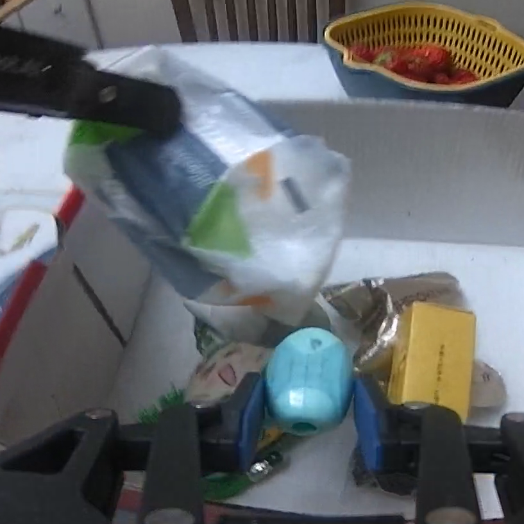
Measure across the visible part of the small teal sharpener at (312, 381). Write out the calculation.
True size ≈ 2.4 cm
Edge pixels: (265, 381), (351, 381)
Size in pixels = 351 − 265 = 86 px
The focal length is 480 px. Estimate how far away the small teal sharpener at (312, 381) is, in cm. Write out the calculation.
Distance = focal length × true size ÷ size in pixels = 480 × 2.4 ÷ 86 = 13.4 cm
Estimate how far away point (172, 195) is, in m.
0.160
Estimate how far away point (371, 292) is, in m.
0.260
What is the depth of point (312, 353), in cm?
13.9
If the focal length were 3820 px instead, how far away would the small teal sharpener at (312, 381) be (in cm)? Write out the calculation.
Distance = focal length × true size ÷ size in pixels = 3820 × 2.4 ÷ 86 = 106.6 cm
